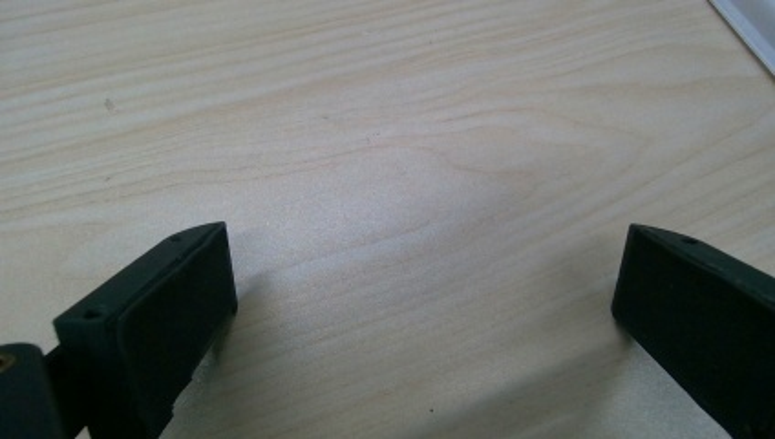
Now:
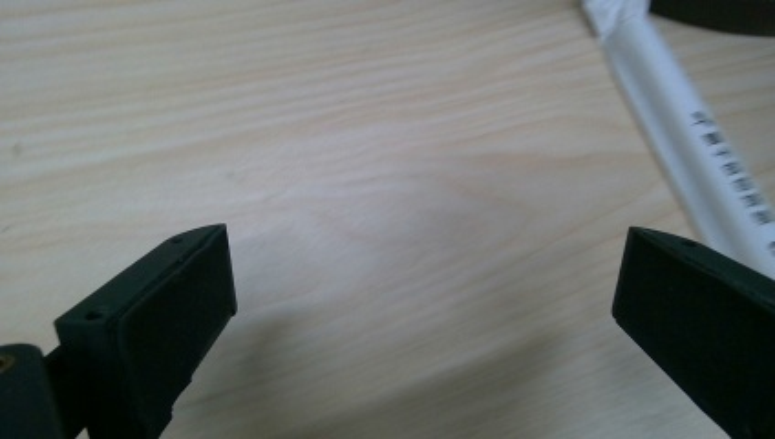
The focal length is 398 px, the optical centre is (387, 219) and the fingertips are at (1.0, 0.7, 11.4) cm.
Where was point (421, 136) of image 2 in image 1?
[516, 71]
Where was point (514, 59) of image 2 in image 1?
out of view
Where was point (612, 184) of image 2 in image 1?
[728, 107]
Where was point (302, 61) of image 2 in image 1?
[382, 7]
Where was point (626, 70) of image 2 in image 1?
out of view
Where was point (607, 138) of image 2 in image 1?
[714, 63]
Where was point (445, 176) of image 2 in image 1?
[547, 109]
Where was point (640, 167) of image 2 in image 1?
[757, 89]
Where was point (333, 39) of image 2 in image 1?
out of view
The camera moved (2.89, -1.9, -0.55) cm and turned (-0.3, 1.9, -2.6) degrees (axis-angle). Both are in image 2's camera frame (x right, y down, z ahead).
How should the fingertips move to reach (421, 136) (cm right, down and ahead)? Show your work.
In image 1: (516, 71)
Lens distortion: small
Without the rotation = (516, 71) rotated by (0.3, -1.9, 2.6) degrees = (508, 76)
Parallax in x = 508 - 421 = 87 px
Pixels from centre = 508 - 387 = 121 px
Depth = (focal length * move right - pixels from centre * move ahead) / parallax = (398 * 2.89 - 121 * (-0.55)) / 87 = (1150.22 - (-66.55)) / 87 = 1216.77 / 87 = 14.0 cm
Right of the camera = (x - centre x) * depth / focal length = (421 - 387) * 14.0 / 398 = 1.2 cm
Down from the camera = (y - centre y) * depth / focal length = (136 - 219) * 14.0 / 398 = -2.9 cm
Offset = (right, down, depth) - fingertips = (1.2, -2.9, 14.0) - (1.0, 0.7, 11.4) = (0.2, -3.6, 2.6) cm
Between the fingers? no
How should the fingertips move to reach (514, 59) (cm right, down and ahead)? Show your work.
In image 1: out of view, so can't triangulate
Estimated depth ~ 15.6 cm
Right of the camera = (x - centre x) * depth / focal length = (514 - 387) * 15.6 / 398 = 5.0 cm
Down from the camera = (y - centre y) * depth / focal length = (59 - 219) * 15.6 / 398 = -6.3 cm
Offset = (right, down, depth) - fingertips = (5.0, -6.3, 15.6) - (1.0, 0.7, 11.4) = (4.0, -7.0, 4.2) cm
Between the fingers? no
